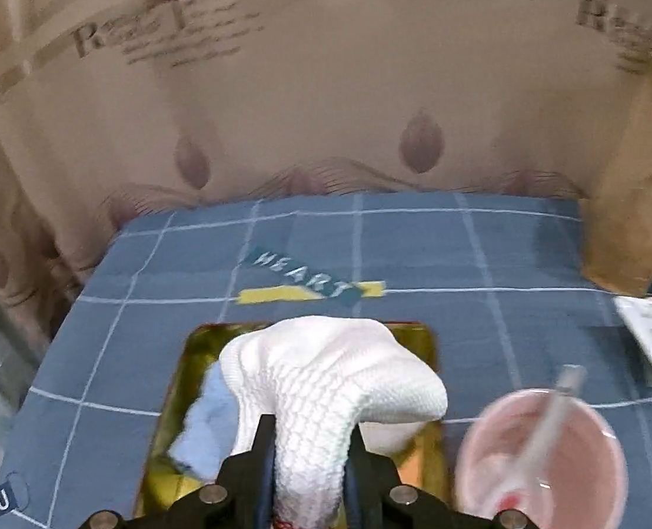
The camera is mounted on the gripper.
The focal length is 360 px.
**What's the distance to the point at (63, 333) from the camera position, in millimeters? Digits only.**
314

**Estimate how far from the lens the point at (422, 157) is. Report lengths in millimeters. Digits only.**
414

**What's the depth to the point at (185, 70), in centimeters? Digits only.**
33.7

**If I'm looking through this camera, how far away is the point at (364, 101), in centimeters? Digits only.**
36.9

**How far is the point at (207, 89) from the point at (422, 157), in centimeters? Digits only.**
25.8

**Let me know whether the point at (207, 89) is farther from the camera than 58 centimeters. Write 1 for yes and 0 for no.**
0

